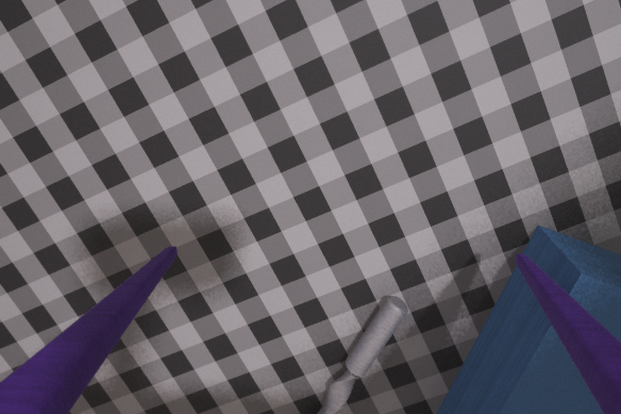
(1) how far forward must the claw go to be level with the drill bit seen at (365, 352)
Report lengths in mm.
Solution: about 10 mm
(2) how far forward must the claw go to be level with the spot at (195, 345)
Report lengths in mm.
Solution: about 18 mm
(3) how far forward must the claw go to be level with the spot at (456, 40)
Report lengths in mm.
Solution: about 21 mm
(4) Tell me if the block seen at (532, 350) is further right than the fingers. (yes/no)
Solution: yes
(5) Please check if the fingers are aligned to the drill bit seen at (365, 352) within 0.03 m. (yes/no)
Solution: no
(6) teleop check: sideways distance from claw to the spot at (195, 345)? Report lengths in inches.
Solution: left 2.3 in
